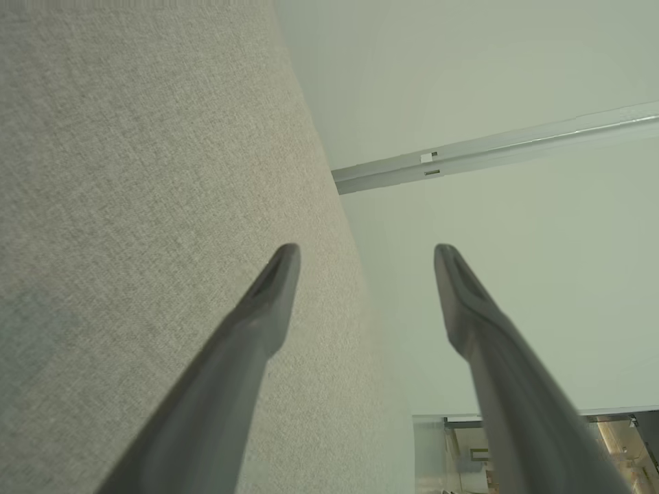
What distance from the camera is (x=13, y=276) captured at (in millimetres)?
118

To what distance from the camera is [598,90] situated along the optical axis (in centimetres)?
55.4

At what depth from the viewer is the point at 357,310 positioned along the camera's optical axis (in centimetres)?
43.6

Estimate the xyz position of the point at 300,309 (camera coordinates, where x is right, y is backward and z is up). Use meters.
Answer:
(-0.024, -0.289, -0.053)

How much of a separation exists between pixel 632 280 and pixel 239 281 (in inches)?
37.47

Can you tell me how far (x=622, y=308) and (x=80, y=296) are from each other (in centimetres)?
107.8

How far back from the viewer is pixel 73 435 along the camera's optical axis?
0.131m

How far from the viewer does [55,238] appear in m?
0.130

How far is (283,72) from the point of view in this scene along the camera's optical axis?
32.9 centimetres

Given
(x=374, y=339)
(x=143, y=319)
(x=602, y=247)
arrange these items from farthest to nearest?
1. (x=602, y=247)
2. (x=374, y=339)
3. (x=143, y=319)

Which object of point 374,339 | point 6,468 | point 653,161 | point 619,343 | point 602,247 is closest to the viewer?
point 6,468

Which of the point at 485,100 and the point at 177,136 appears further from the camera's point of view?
the point at 485,100

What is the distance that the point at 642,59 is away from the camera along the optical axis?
0.509 m

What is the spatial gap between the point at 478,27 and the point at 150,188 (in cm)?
63.5

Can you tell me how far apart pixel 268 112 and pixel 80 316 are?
0.208 m

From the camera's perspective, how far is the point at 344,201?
2.680ft

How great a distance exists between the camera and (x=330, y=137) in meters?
0.730

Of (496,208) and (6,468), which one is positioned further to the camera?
(496,208)

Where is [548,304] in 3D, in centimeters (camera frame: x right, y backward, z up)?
(57.2, -82.9, -15.1)

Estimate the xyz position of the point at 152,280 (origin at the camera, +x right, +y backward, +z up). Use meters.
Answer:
(-0.084, -0.165, -0.016)

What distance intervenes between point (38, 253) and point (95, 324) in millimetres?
35

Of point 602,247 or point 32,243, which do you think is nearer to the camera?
point 32,243

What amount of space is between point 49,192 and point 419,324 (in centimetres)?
97.1
